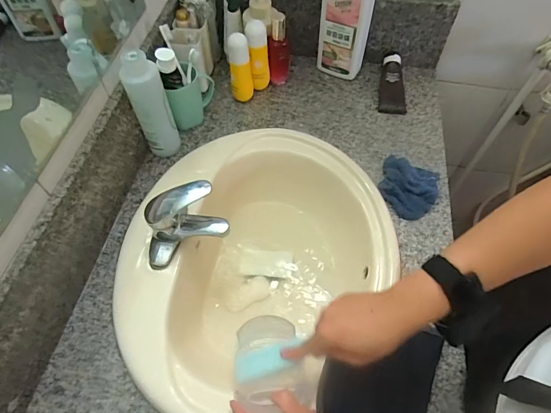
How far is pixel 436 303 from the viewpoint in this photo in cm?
37.8

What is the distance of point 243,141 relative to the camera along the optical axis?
2.407 feet

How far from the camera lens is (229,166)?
0.740 metres

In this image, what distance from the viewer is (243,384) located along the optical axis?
47.4cm

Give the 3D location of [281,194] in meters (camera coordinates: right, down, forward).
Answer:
(0.013, -0.024, 0.757)

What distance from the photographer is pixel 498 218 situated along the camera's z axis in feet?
1.255

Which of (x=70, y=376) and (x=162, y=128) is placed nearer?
(x=70, y=376)

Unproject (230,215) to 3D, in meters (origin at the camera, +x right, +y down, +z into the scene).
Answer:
(-0.093, 0.019, 0.759)

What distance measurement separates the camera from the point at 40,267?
484mm

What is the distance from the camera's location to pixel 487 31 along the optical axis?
2.688 ft

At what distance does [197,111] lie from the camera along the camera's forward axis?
758 millimetres

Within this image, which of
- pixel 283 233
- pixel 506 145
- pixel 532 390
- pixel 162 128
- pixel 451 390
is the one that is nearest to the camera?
pixel 532 390

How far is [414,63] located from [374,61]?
3.48 inches

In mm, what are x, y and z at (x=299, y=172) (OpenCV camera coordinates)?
(48, -67, 740)

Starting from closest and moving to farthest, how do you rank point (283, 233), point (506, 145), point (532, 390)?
point (532, 390)
point (283, 233)
point (506, 145)

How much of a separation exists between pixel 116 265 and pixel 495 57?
90.7cm

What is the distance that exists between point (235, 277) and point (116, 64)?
426mm

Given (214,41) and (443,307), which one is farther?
(214,41)

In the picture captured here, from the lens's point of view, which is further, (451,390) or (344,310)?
(451,390)

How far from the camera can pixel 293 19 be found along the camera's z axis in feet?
2.693

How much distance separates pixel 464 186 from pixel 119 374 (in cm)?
108.9

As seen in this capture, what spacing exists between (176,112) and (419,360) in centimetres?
59.2

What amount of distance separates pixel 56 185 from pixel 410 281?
48.2cm
